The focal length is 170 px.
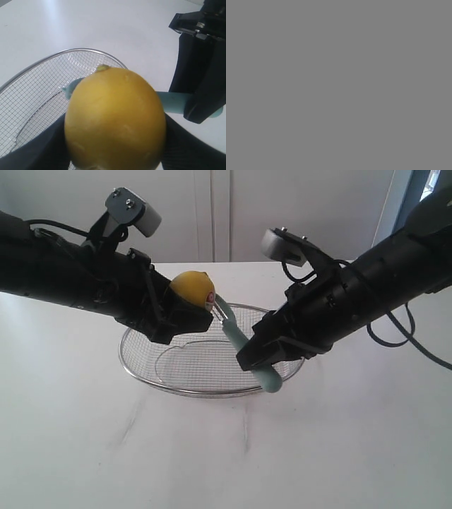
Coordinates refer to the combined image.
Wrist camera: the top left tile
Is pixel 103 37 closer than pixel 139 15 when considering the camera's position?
Yes

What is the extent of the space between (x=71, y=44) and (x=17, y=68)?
0.447 feet

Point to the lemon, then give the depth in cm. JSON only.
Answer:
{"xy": [115, 120], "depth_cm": 8.0}

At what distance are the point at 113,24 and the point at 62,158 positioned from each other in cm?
45.3

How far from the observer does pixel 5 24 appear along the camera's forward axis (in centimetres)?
46.4

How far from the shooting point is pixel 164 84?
1.287ft

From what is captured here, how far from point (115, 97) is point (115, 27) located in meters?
0.437

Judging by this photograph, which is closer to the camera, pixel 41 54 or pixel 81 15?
pixel 41 54

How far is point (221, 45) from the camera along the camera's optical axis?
0.406 feet

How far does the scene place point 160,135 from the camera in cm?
8.7

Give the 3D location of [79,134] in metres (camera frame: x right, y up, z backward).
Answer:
(-0.015, -0.027, -0.081)

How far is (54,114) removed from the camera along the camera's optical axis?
318 mm

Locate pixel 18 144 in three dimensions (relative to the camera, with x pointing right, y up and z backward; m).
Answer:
(-0.154, -0.110, -0.288)

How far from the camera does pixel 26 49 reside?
0.420 m

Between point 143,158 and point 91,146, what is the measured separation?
0.024 m

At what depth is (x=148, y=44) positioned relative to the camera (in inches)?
18.31

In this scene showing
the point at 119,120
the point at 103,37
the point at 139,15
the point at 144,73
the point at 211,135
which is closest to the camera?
the point at 119,120

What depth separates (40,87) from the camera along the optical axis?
34.3 cm
